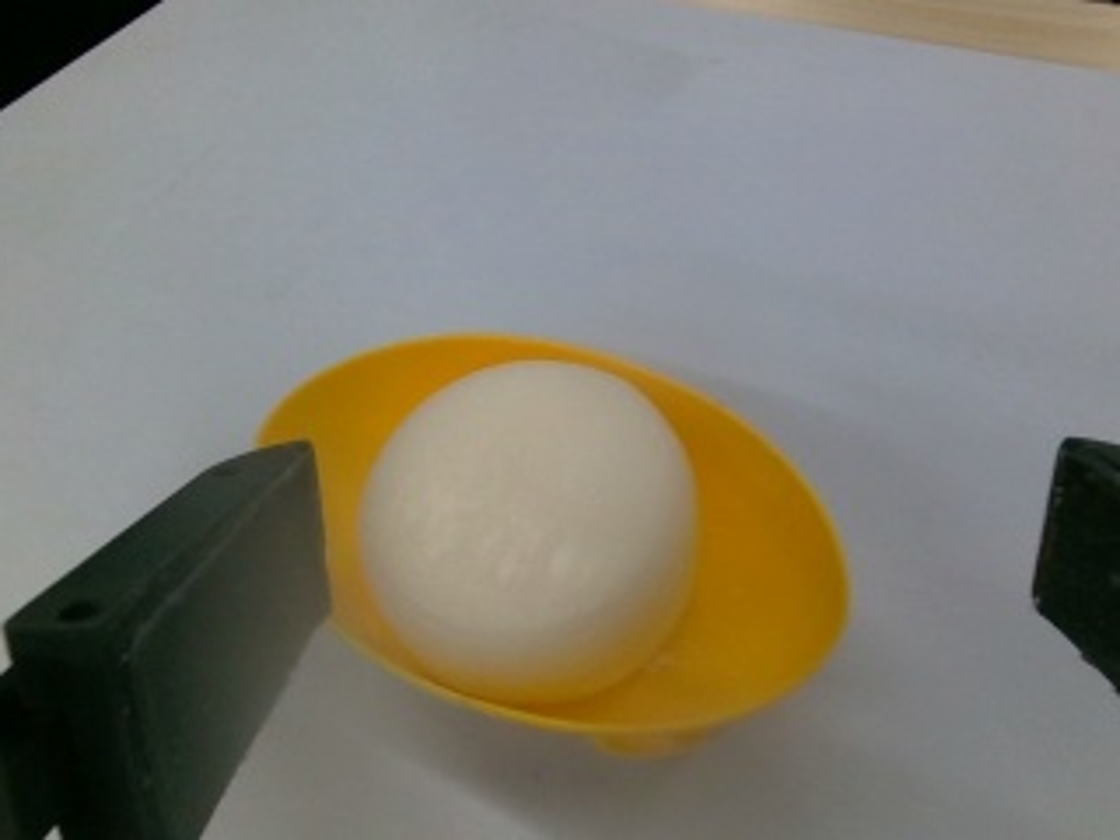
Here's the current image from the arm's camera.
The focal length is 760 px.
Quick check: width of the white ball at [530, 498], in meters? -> around 0.063 meters
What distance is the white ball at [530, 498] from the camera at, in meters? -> around 0.140 meters
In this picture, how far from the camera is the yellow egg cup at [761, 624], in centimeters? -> around 14.5 centimeters
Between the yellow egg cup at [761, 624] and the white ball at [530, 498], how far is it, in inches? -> around 2.0 inches
